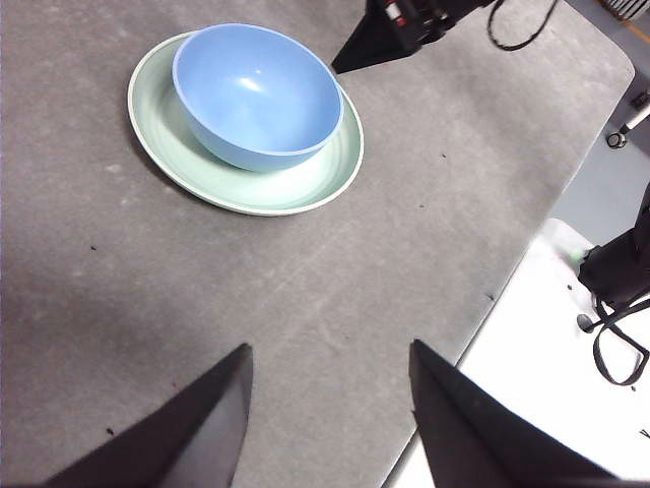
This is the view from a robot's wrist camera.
Q: Depth estimate for the bowl at pixel 255,98, please. Round it.
A: 42 cm
Q: Depth estimate for pixel 18,105, please. Round it.
A: 35 cm
Q: Depth estimate for pixel 123,401, please. Round it.
A: 28 cm
Q: Depth estimate for pixel 57,339, please. Round it.
A: 29 cm
Q: Depth estimate for pixel 569,248, please. Round it.
A: 49 cm
Q: Depth estimate for pixel 465,428, please. Round it.
A: 8 cm
